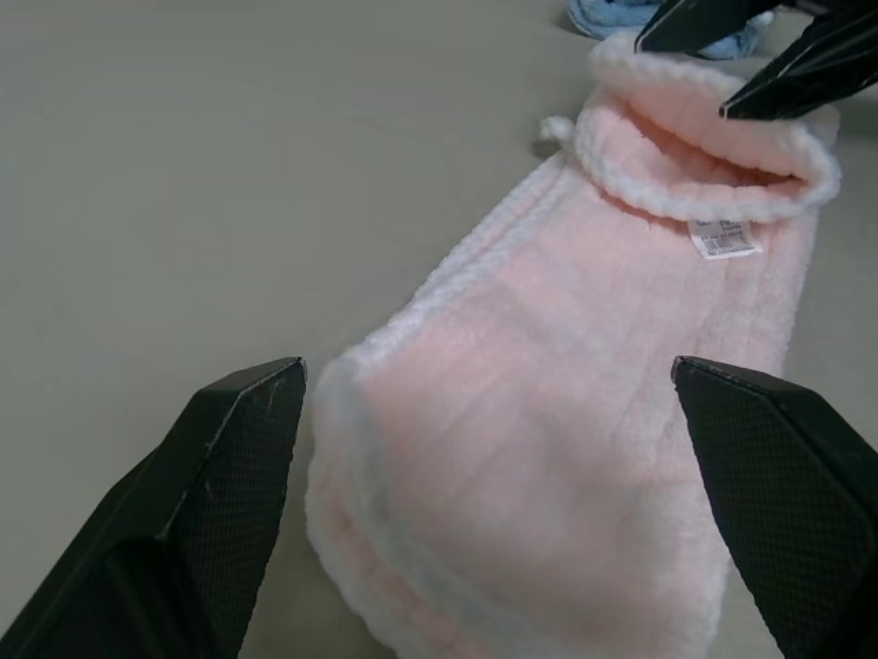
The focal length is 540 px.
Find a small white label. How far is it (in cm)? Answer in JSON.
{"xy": [723, 242], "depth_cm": 21.7}
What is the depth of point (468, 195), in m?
0.253
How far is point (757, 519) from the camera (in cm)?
7.6
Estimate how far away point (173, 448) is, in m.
0.066
